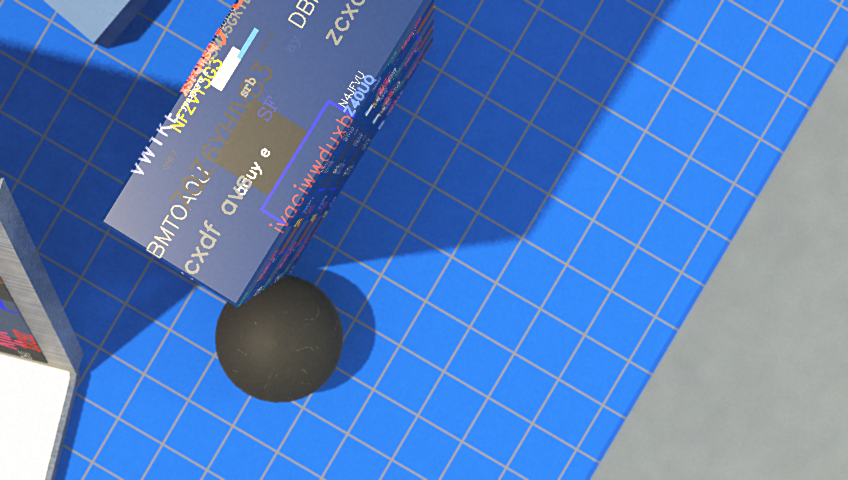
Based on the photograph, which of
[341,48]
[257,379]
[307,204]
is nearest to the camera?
[341,48]

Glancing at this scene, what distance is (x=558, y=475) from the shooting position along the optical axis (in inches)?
26.96

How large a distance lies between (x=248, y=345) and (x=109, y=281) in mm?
69

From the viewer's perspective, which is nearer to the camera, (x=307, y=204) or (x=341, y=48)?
(x=341, y=48)

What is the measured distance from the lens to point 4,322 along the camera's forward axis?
61.1cm

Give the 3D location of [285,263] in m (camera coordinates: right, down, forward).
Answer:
(-0.043, 0.007, 0.603)

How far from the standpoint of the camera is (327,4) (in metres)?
0.487

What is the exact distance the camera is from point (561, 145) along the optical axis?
68.1cm

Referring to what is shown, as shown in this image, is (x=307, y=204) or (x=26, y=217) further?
(x=26, y=217)

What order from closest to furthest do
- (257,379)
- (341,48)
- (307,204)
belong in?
(341,48) → (307,204) → (257,379)

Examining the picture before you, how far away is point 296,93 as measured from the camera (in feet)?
1.600

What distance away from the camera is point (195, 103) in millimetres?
488

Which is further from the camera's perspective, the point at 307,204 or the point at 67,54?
the point at 67,54

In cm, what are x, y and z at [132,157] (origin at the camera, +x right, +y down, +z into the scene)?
(-10.1, -2.9, 68.2)

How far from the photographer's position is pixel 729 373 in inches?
63.02

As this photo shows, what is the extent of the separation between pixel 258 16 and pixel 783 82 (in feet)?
0.836

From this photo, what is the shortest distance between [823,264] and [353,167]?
99.7cm

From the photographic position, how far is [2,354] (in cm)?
67.0

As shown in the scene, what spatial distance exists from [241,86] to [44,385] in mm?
221

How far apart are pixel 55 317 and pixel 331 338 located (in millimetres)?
96

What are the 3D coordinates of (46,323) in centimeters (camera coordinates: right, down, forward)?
(-11.5, 2.5, 59.9)

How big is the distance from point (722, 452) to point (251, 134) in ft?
3.832

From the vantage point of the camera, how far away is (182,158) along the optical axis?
1.602 ft
